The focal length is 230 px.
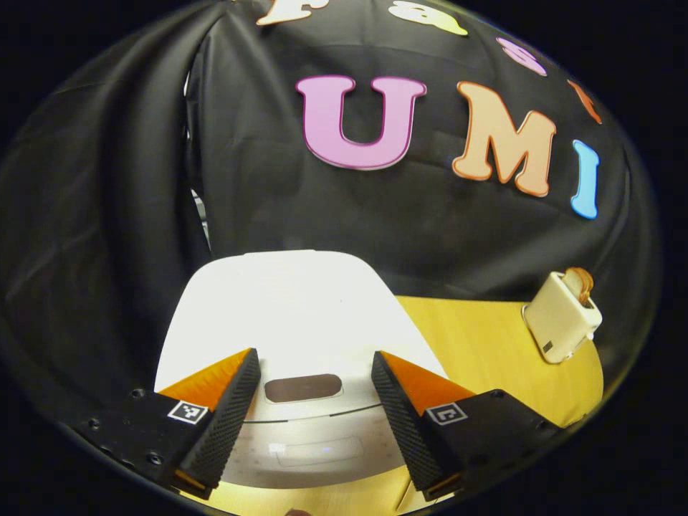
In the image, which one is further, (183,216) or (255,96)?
(183,216)

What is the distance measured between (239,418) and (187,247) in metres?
0.620

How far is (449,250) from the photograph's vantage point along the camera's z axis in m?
0.592

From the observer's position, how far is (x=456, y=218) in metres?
0.526

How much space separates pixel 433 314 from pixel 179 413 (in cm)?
51.2

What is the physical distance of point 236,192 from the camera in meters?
0.542

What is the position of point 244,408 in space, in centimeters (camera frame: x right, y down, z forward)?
(-5.6, 10.4, 9.9)

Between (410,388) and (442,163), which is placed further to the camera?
(442,163)

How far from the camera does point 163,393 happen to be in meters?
0.069

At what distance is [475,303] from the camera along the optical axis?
52.4 cm

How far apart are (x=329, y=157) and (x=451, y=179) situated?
29.2 cm

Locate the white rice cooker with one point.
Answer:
(289, 308)

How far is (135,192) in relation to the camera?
332mm

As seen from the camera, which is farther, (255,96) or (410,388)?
(255,96)

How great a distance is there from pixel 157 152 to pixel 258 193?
0.302m

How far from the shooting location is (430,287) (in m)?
0.668

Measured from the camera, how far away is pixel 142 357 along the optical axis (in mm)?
384

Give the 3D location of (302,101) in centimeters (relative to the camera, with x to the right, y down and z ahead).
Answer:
(-8.6, -43.0, 42.4)

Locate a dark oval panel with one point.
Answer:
(302,388)
